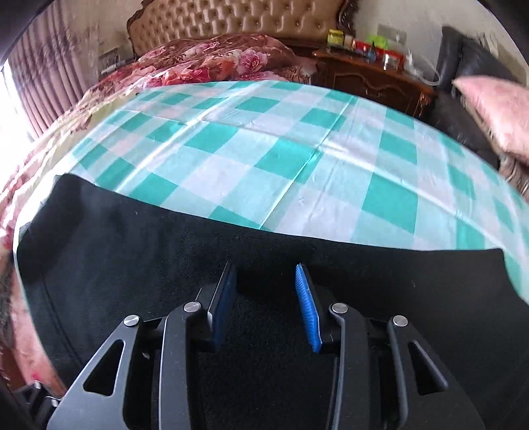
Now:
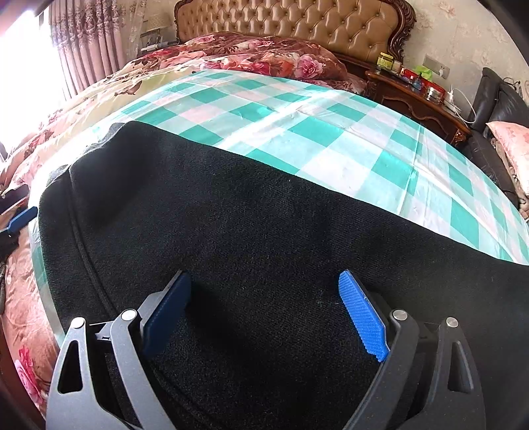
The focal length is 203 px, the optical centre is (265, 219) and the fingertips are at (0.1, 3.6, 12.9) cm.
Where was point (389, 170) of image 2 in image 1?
[279, 160]
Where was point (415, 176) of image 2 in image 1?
[317, 158]
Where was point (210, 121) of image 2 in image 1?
[130, 151]
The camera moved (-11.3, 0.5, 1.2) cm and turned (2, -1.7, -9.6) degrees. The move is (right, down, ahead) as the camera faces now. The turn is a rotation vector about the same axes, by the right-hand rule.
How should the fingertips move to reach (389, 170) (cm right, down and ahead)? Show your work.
In image 1: (279, 160)
Lens distortion: too large to triangulate
Depth ≈ 19.9 cm
Right of the camera ≈ 14.4 cm
Down from the camera ≈ -5.7 cm
From the fingertips = (right, down, depth) − fingertips = (14.4, -5.7, 19.9) − (0.1, 3.6, 12.9) = (14.3, -9.3, 7.0) cm
Between the fingers? no
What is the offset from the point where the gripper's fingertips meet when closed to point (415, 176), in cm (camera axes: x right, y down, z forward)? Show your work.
In image 1: (317, 158)
Lens distortion: too large to triangulate
Depth ≈ 19.6 cm
Right of the camera ≈ 18.5 cm
Down from the camera ≈ -5.3 cm
From the fingertips = (right, down, depth) − fingertips = (18.5, -5.3, 19.6) − (0.1, 3.6, 12.9) = (18.4, -8.9, 6.7) cm
Between the fingers? no
